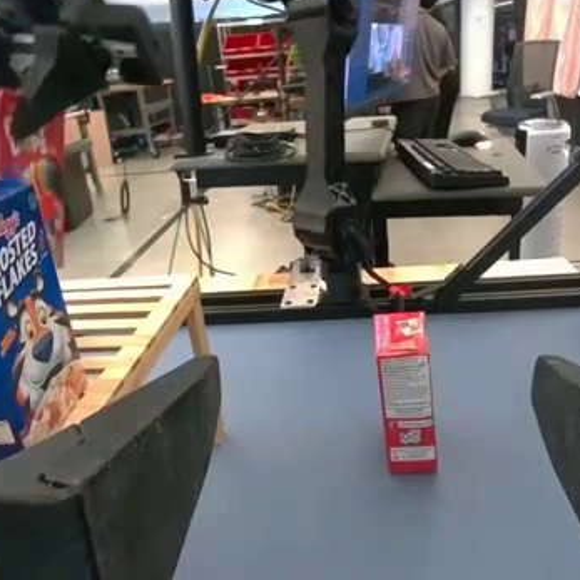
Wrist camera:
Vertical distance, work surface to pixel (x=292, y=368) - 0 millimeters.
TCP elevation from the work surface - 277 millimeters.
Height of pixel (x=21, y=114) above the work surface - 311 millimeters.
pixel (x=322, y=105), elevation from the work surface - 267 millimeters.
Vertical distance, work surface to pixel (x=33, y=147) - 287 millimeters.
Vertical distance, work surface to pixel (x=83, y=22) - 364 millimeters.
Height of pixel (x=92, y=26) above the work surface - 362 millimeters.
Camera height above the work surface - 341 millimeters.
